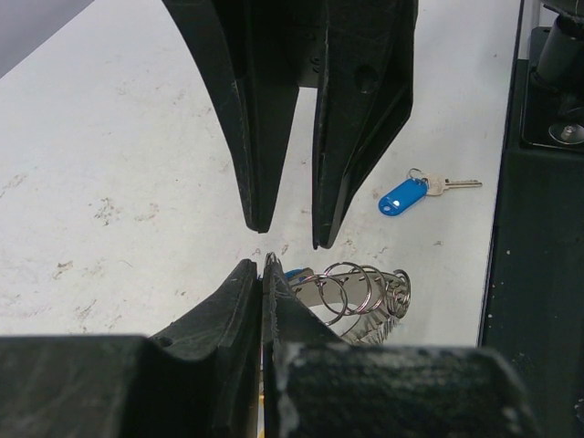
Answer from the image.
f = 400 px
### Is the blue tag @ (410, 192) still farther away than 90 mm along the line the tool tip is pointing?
yes

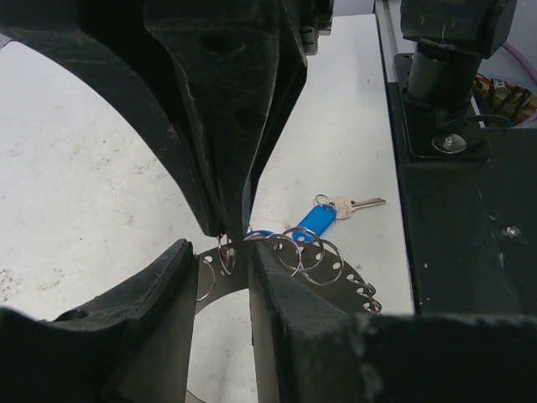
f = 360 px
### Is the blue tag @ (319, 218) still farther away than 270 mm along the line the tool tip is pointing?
no

